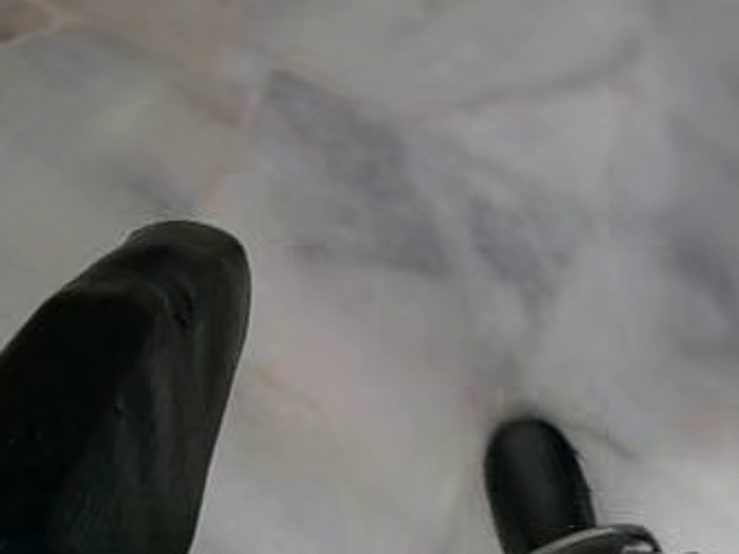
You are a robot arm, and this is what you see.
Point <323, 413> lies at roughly 67.6 centimetres from the camera.
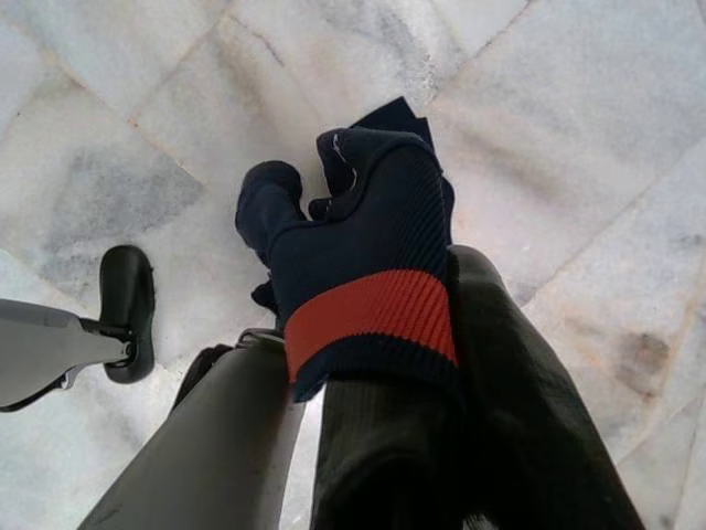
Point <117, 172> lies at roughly 61.1 centimetres from the camera.
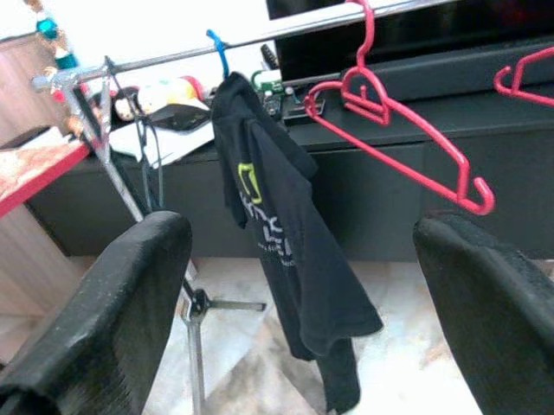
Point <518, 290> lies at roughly 6.2 centimetres from the camera.
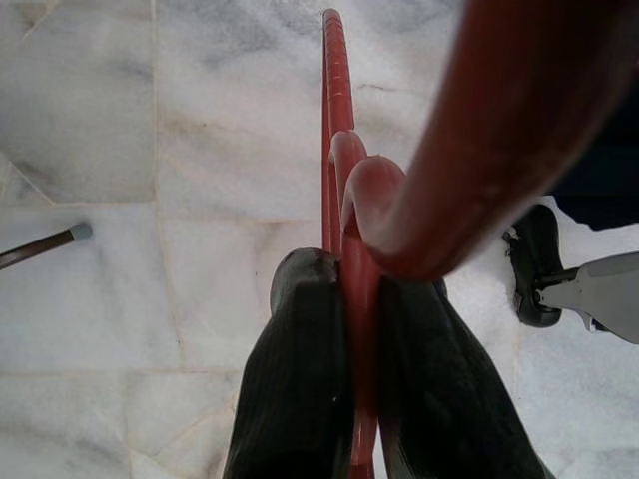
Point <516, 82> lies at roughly 6.6 centimetres from the camera.
